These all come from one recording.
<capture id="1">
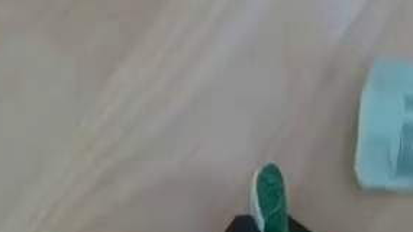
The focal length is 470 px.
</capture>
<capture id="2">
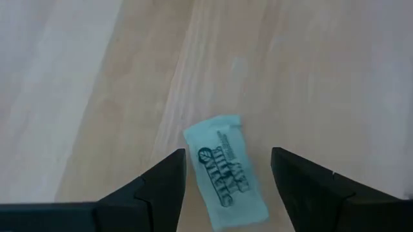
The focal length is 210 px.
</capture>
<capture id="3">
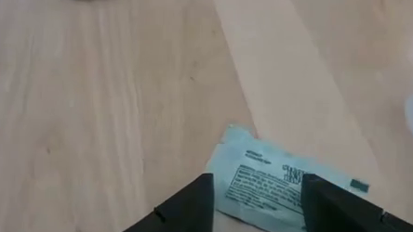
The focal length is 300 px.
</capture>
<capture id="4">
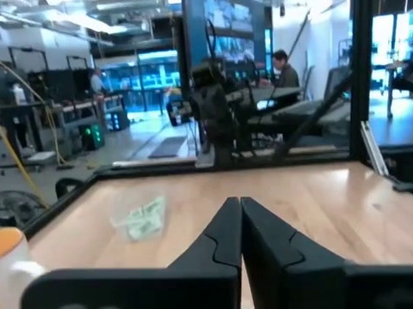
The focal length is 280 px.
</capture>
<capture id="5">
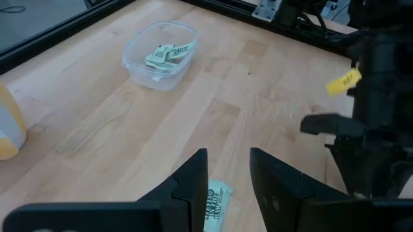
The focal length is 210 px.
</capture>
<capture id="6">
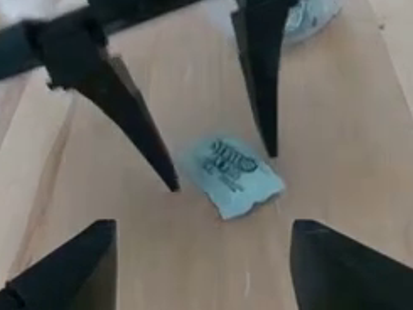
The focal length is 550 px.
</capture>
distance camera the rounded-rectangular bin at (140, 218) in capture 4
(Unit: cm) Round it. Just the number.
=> 49
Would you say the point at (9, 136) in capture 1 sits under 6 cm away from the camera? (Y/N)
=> N
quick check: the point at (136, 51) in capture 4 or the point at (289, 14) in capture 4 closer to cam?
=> point at (289, 14) in capture 4
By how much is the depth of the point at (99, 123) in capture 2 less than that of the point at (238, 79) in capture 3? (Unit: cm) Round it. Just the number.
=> 3
